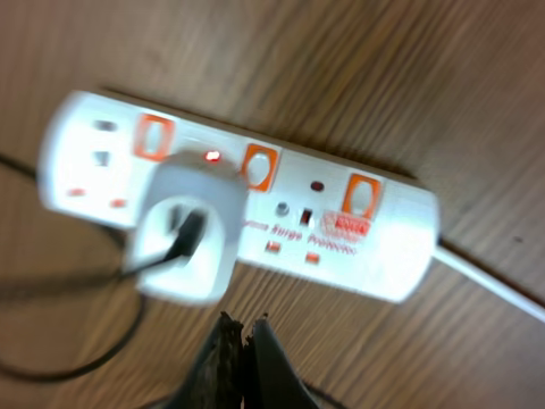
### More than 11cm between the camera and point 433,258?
yes

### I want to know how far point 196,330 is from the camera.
25.3cm, roughly.

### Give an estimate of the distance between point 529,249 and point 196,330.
21.7cm

